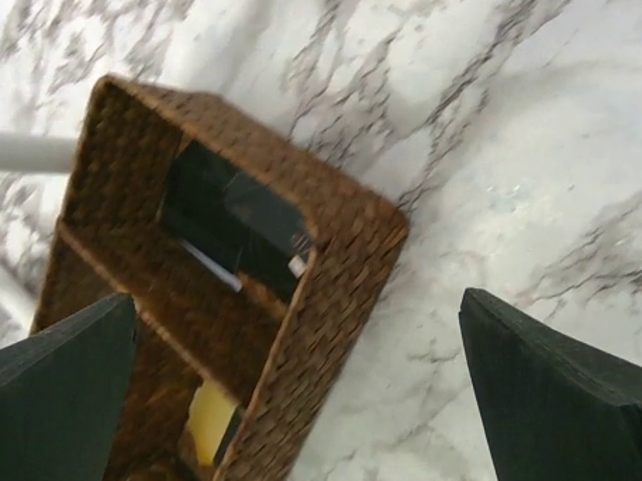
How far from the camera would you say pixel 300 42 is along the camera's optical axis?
33.3cm

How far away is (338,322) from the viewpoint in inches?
11.41

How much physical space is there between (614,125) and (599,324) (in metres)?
0.089

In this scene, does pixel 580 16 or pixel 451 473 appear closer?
pixel 580 16

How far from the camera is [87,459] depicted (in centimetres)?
11.6

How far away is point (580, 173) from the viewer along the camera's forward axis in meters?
0.249

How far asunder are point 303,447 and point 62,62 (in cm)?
38.6

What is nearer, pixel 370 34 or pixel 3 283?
pixel 370 34

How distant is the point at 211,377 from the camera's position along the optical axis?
28.4 cm

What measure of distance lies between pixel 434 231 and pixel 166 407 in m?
0.228

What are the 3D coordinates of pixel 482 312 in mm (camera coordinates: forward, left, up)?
(130, -38, -17)

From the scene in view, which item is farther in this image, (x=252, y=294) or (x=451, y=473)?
(x=252, y=294)

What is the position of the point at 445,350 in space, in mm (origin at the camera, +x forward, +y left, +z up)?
(294, -66, -58)

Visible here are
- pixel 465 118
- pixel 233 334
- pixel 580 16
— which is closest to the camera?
pixel 580 16

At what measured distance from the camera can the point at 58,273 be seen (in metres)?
0.375

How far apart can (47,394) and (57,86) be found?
466 mm

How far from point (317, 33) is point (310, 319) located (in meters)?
0.172

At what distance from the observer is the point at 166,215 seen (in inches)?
16.01

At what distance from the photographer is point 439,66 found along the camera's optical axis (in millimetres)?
284

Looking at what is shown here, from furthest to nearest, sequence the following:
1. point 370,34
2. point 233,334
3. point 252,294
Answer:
point 252,294, point 233,334, point 370,34

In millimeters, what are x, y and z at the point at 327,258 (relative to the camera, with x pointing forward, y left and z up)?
(247, -3, -8)

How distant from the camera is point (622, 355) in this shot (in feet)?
0.804

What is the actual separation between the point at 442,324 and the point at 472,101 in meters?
0.116
